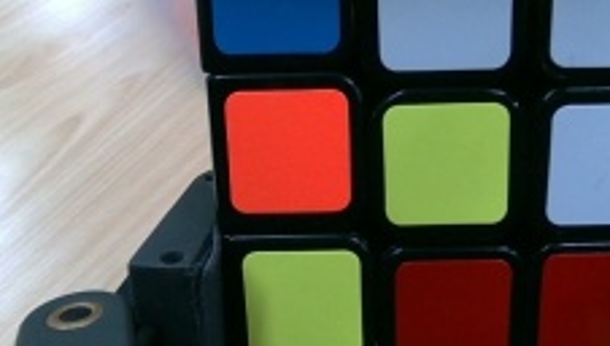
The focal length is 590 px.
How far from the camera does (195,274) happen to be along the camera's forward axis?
2.91 inches

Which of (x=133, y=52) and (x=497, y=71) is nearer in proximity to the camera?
(x=497, y=71)

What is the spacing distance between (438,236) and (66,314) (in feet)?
0.160

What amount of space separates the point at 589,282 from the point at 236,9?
60 mm

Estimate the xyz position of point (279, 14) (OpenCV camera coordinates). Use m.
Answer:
(-0.003, -0.020, 0.075)

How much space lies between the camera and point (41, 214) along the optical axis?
0.780 ft

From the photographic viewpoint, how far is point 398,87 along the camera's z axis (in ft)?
0.247

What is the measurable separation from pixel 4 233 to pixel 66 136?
0.058m

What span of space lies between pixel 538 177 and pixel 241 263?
42mm

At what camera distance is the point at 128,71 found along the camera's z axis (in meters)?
0.309

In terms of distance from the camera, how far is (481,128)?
0.244ft

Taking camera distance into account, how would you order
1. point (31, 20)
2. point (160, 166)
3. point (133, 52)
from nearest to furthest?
point (160, 166) < point (133, 52) < point (31, 20)

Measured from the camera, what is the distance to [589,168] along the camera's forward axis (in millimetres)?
74

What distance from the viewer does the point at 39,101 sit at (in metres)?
0.296

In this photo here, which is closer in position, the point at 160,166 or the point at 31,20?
the point at 160,166

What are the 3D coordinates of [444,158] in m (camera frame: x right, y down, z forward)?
(0.018, -0.002, 0.076)

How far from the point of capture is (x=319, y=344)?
0.084 meters

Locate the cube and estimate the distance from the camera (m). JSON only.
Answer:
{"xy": [446, 141], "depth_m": 0.076}
